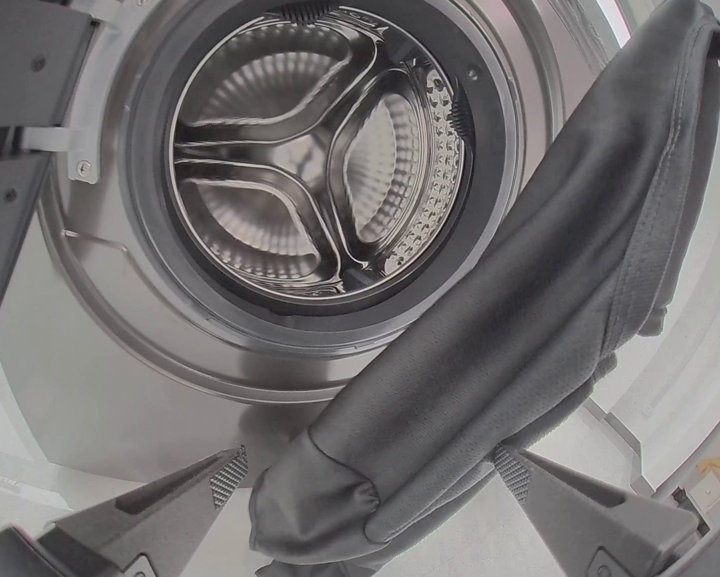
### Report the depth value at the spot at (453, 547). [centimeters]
34.6 cm

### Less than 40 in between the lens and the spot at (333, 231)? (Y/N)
Y

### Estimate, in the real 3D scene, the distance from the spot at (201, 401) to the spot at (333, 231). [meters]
0.373 m

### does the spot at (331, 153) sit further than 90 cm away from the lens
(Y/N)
N

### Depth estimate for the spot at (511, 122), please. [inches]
7.8 in

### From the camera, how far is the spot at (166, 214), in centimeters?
17.1 cm

